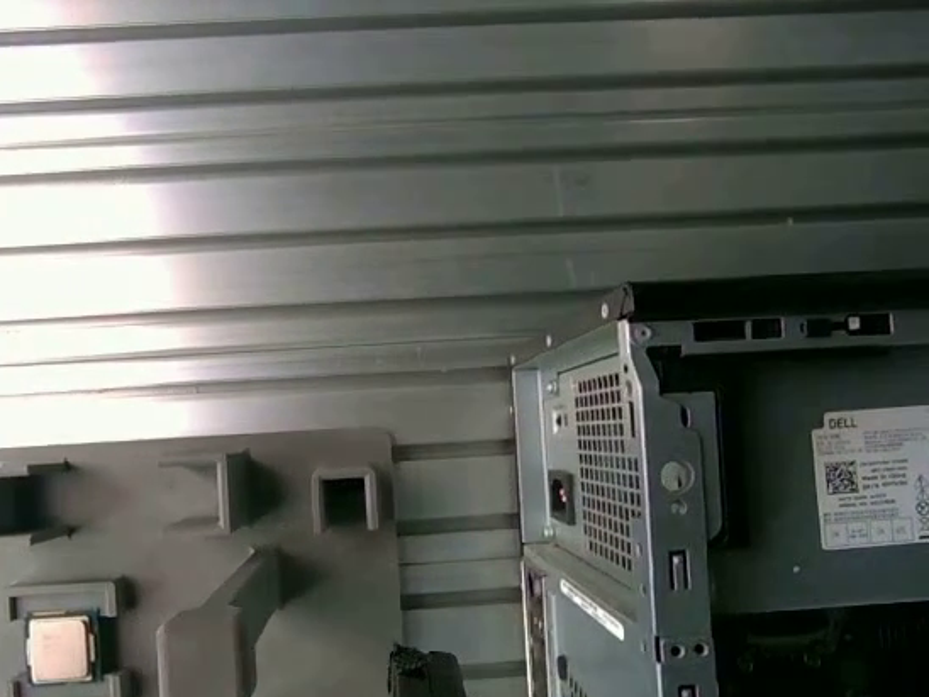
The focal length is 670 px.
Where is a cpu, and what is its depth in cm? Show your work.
Position in the image: (58, 645)
Edge pixels: (26, 649), (94, 649)
Span in pixels = 94 - 26 = 68 px
Real span: about 3.4 cm
Depth = focal length * real span / span in pixels = 670 * 3.4 / 68 = 33.5 cm
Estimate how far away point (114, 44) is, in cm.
36.5
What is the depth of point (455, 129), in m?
0.367
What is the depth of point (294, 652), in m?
0.351
